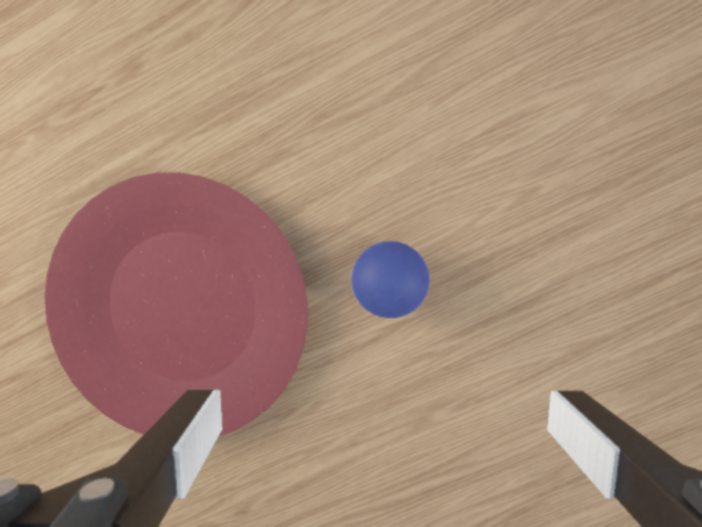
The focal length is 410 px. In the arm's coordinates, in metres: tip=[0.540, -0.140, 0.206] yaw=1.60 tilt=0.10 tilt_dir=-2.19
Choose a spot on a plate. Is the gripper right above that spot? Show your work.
Plate: pixel (176, 301)
Spot straight below the gripper: (383, 285)
Error right in the image ≈ -0.200 m
Error up in the image ≈ -0.029 m
Image right, in the arm's axes = (cos(yaw), sin(yaw)) = (cos(1.60), sin(1.60)) = (-0.029, 1.000)
Image up, in the arm's axes = (-sin(yaw), cos(yaw)) = (-1.000, -0.029)
Move = error right × image right + error up × image up = -0.200 × (-0.029, 1.000) + (-0.029) × (-1.000, -0.029) = (0.035, -0.199) m
Target = tip + move = (0.540, -0.140) + (0.035, -0.199) = (0.575, -0.339) m
Length of the move = √(0.035² + (-0.199)²) = 0.202 m
Lined up (within 0.02 m)? 0.202 ≥ 0.02, so no
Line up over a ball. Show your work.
Ball: pixel (390, 279)
Spot straight below the gripper: (383, 285)
Error right in the image ≈ 0.005 m
Error up in the image ≈ 0.005 m
Image right, in the arm's axes = (cos(yaw), sin(yaw)) = (cos(1.60), sin(1.60)) = (-0.029, 1.000)
Image up, in the arm's axes = (-sin(yaw), cos(yaw)) = (-1.000, -0.029)
Move = error right × image right + error up × image up = 0.005 × (-0.029, 1.000) + 0.005 × (-1.000, -0.029) = (-0.005, 0.005) m
Target = tip + move = (0.540, -0.140) + (-0.005, 0.005) = (0.535, -0.135) m
Length of the move = √((-0.005)² + 0.005²) = 0.007 m
Lined up to begin with (within 0.02 m)? 0.007 < 0.02, so yes
